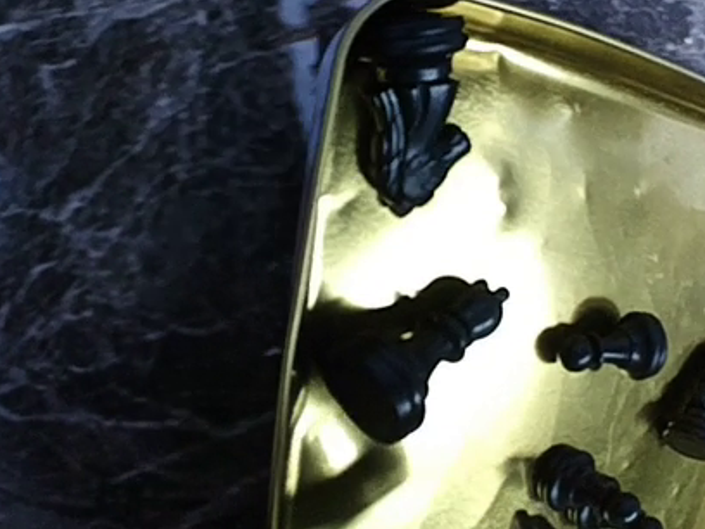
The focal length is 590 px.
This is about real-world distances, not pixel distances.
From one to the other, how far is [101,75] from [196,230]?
1.13 inches

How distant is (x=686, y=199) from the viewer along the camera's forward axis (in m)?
0.128

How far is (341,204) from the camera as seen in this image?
0.321 ft

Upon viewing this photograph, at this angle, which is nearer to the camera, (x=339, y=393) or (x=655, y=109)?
(x=339, y=393)

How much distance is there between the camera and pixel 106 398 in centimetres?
9.0

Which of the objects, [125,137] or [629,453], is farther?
[629,453]

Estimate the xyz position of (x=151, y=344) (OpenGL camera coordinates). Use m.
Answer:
(-0.033, -0.013, -0.092)

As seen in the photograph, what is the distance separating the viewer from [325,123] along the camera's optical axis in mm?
88

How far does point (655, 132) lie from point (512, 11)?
5.2cm

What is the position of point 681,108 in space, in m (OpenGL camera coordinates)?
(0.079, 0.037, -0.123)

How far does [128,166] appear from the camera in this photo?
86 mm

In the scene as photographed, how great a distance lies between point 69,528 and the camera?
0.091 metres

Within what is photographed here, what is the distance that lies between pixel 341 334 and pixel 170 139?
4.3 cm

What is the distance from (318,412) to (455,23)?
69 mm

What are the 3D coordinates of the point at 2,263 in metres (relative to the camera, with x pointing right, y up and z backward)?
(-0.054, 0.000, -0.081)

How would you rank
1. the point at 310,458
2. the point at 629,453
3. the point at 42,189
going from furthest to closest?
the point at 629,453 > the point at 310,458 > the point at 42,189

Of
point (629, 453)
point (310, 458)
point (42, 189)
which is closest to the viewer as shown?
point (42, 189)

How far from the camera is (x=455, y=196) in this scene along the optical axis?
0.344 feet

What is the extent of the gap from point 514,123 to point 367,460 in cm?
6.9

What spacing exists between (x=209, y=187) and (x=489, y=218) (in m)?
0.051

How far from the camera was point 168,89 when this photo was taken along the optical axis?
86 millimetres

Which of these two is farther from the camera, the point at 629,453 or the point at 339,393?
the point at 629,453

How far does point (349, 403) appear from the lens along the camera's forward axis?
0.095 m
